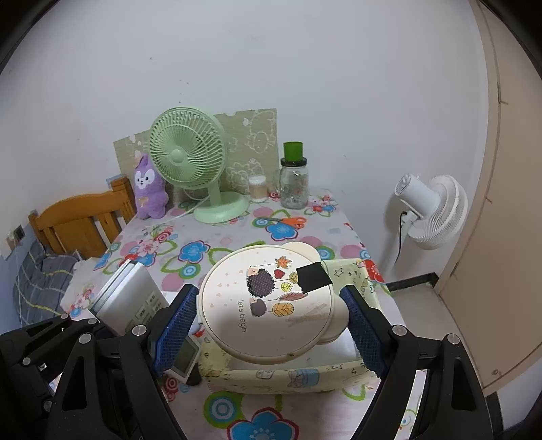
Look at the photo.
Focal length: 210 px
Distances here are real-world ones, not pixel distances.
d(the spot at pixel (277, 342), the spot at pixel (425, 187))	28 in.
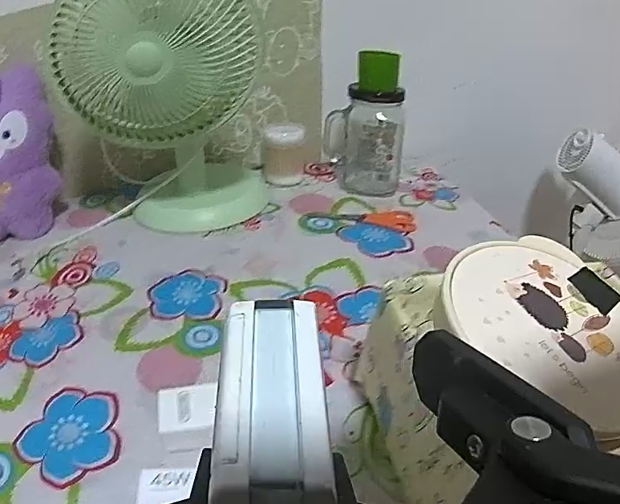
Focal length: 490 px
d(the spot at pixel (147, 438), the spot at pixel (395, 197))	18 in.
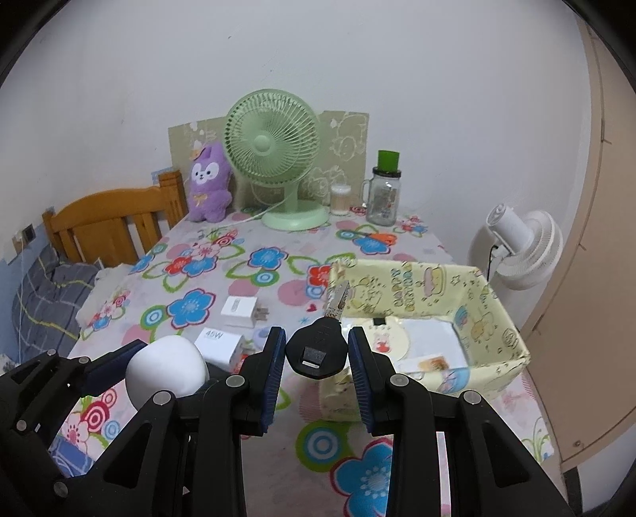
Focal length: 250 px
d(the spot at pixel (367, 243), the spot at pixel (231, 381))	19 in.
